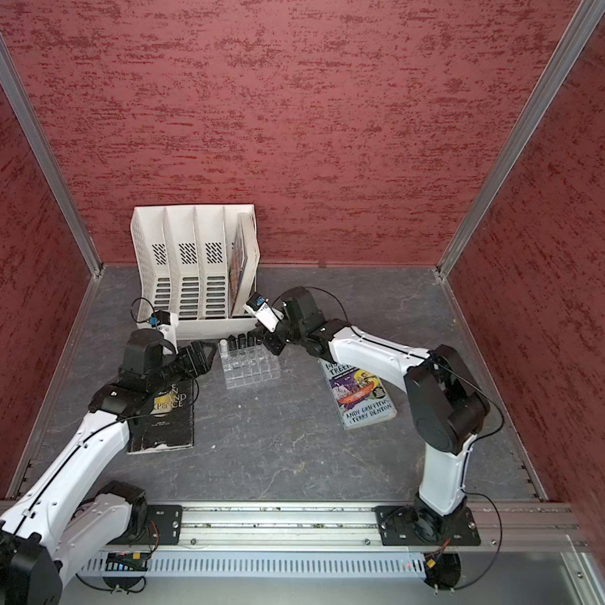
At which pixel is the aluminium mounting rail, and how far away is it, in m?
(221, 528), 0.762 m
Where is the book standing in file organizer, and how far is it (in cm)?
(244, 246), 93.8 cm
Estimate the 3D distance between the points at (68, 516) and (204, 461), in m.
0.416
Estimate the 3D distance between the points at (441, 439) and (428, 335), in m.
0.624
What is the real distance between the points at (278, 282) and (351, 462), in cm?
58.1
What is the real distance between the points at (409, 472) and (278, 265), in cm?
73.0
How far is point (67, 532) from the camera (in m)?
0.524
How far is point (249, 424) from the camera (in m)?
0.895
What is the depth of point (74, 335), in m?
1.118
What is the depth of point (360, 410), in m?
0.892
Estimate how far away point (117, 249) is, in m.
1.229
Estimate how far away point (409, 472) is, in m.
0.831
